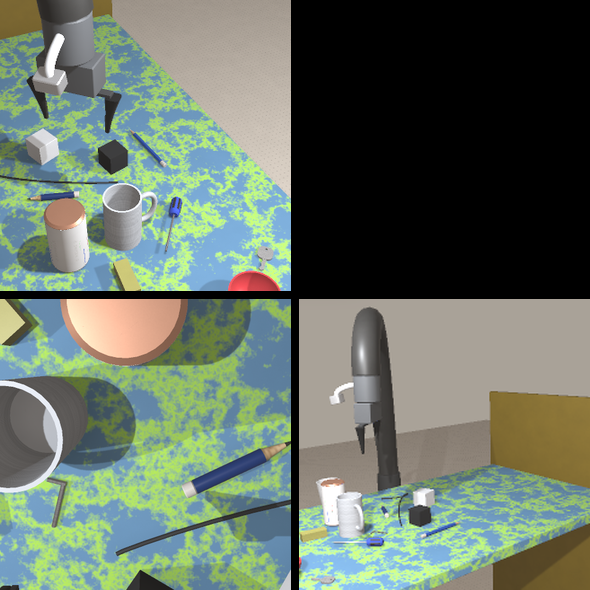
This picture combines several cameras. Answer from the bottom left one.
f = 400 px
**Is the mug at (14, 433) in excess of 100 millimetres from the lens?**
yes

**Give the depth of the can at (124, 326) relative to the camera.**
Looking through the camera, the can at (124, 326) is about 208 millimetres away.

**Please report the distance between the lens and the marker at (231, 469).**
In this image, the depth of the marker at (231, 469) is roughly 335 millimetres.

**What's the straight distance from the can at (124, 326) over to the mug at (14, 433)?**
The direct distance between the can at (124, 326) and the mug at (14, 433) works out to 170 millimetres.

